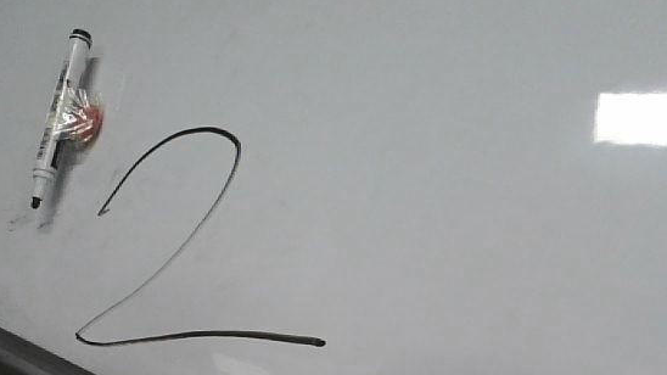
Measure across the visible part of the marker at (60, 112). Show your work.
Physical size ~ 13.3 cm
Opposite edges: (35, 207), (83, 31)
Apparent size = sqrt((83 - 35)**2 + (207 - 31)**2) = 182 px
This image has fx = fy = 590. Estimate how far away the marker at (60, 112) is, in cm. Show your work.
Distance = focal length * physical size / apparent size = 590 * 13.3 / 182 = 43.1 cm
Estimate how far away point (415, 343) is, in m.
0.281
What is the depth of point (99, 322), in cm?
37.4
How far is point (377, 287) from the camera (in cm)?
29.7
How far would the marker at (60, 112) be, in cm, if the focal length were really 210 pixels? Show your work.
Distance = focal length * physical size / apparent size = 210 * 13.3 / 182 = 15.3 cm
